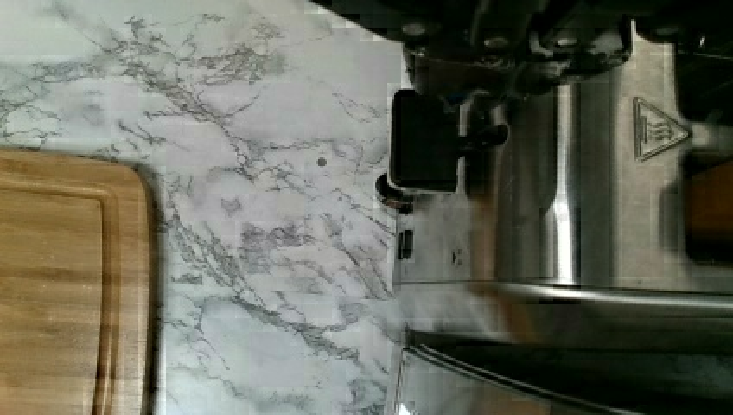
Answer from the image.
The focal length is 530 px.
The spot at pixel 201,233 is 0.0 inches above the countertop.
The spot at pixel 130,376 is 0.7 inches above the countertop.
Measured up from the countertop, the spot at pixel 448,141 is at 6.1 inches.
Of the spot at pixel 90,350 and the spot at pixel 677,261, the spot at pixel 90,350 is lower.
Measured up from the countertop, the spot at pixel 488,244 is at 6.2 inches.
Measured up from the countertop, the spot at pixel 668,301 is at 7.2 inches.
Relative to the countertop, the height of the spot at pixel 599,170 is 7.2 inches.
